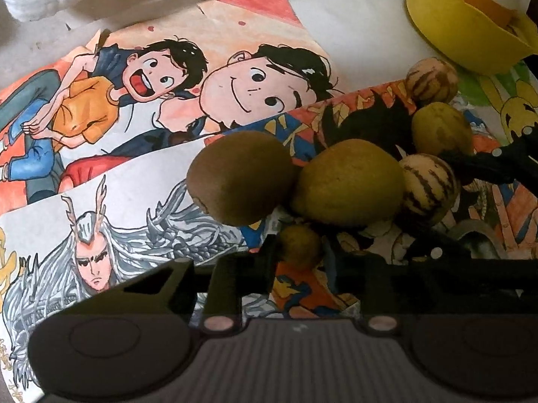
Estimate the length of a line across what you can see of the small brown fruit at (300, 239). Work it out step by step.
Real size: about 2.7 cm
Edge pixels: (298, 224), (304, 269)
Apparent size = sqrt((304 - 298)^2 + (269 - 224)^2) = 45 px
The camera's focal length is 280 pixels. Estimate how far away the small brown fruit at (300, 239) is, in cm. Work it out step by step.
Depth = focal length * real size / apparent size = 280 * 2.7 / 45 = 16.8 cm
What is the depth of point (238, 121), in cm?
20.9
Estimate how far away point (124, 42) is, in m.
0.212
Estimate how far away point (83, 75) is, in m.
0.192
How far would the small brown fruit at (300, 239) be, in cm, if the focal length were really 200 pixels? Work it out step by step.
Depth = focal length * real size / apparent size = 200 * 2.7 / 45 = 12.0 cm
